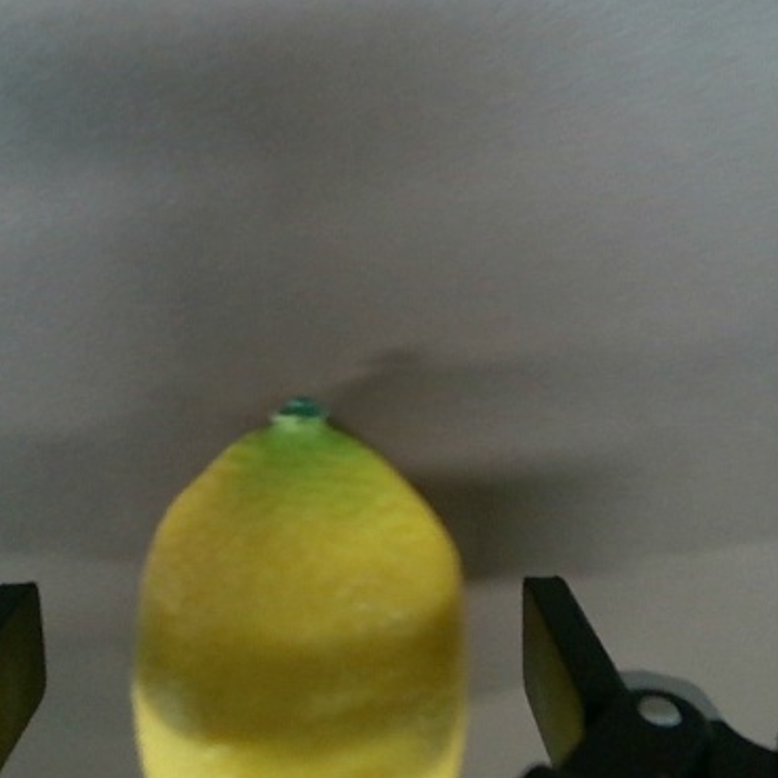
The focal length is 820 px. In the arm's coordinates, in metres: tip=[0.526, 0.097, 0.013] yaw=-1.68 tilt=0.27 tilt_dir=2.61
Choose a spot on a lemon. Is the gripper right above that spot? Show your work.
Lemon: at (302, 616)
Where the gripper would land: (284, 591)
Offset right in the picture ≈ 0.008 m
Offset up in the picture ≈ 0.019 m (as if seen from straight overhead; perspective puts the point's pixel below the landing spot)
Picture right, in the arm's axes = (cos(yaw), sin(yaw)) = (cos(-1.68), sin(-1.68)) = (-0.109, -0.994)
Picture up, in the arm's axes = (-sin(yaw), cos(yaw)) = (0.994, -0.109)
Move = offset right × picture right + offset up × picture up = 0.008 × (-0.109, -0.994) + 0.019 × (0.994, -0.109) = (0.018, -0.010) m
New position = tip + move = (0.526, 0.097) + (0.018, -0.010) = (0.544, 0.087) m
Distance to move = √(0.018² + (-0.010)²) = 0.021 m
Lined up (within 0.02 m)? 0.021 ≥ 0.02, so no
